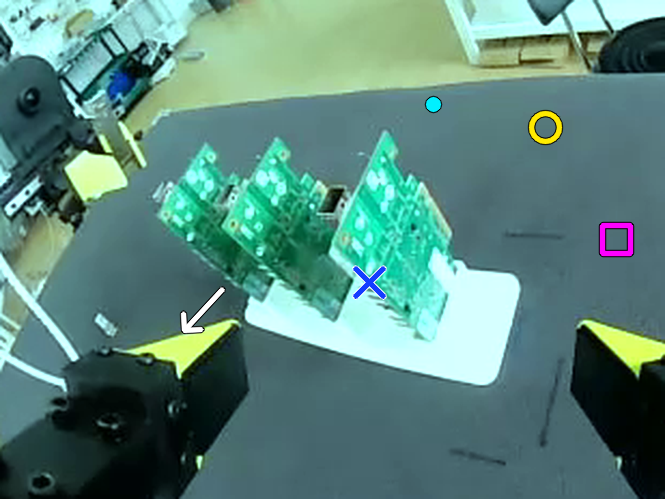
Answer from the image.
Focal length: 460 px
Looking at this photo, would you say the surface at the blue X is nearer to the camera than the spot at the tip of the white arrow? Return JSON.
{"estimate": true}
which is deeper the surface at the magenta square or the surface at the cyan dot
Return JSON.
{"estimate": "surface at the cyan dot"}
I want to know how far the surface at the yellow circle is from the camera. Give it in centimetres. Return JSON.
{"estimate_cm": 34.6}
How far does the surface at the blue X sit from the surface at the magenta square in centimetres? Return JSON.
{"estimate_cm": 17.9}
